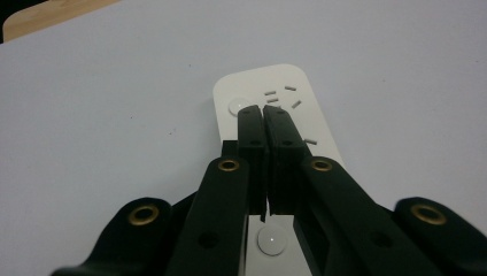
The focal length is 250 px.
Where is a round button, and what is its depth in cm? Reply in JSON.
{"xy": [271, 238], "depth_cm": 12.6}
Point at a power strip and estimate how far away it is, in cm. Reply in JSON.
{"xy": [275, 85], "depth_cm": 17.3}
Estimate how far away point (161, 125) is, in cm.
20.4
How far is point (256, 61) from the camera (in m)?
0.23
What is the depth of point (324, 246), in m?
0.07
